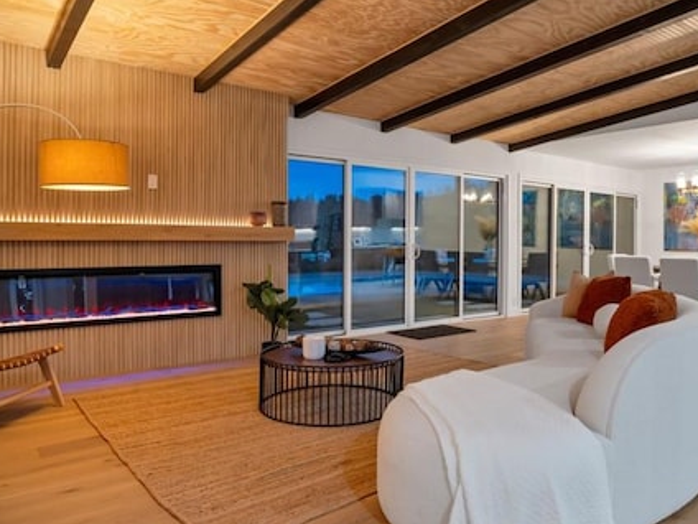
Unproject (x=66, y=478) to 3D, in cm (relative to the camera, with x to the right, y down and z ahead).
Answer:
(-133, 102, 282)

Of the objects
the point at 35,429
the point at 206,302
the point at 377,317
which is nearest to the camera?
the point at 35,429

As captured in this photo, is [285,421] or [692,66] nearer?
[285,421]

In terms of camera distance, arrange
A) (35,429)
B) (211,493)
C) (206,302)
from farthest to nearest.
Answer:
(206,302) → (35,429) → (211,493)

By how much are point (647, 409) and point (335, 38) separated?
346cm

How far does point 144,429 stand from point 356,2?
3005 millimetres

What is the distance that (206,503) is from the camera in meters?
2.49

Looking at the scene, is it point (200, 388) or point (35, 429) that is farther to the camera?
point (200, 388)

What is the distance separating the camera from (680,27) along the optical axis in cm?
415

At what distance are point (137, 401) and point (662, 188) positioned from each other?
953 cm

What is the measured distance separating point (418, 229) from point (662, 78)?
323 cm

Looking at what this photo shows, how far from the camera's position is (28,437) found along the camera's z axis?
11.1 feet

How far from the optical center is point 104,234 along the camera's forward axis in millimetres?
4665

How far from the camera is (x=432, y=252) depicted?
24.1ft

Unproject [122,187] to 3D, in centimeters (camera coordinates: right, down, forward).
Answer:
(-156, -53, 405)

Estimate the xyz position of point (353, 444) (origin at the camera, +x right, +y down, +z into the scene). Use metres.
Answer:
(0.03, 0.99, 3.13)

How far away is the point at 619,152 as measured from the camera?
8192 mm

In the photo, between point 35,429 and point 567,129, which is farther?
point 567,129

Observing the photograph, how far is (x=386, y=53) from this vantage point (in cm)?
467

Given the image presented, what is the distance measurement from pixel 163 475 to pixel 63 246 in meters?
2.59

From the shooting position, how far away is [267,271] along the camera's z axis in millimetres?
5666

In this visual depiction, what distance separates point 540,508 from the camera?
6.01 feet

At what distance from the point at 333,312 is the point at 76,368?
270 centimetres
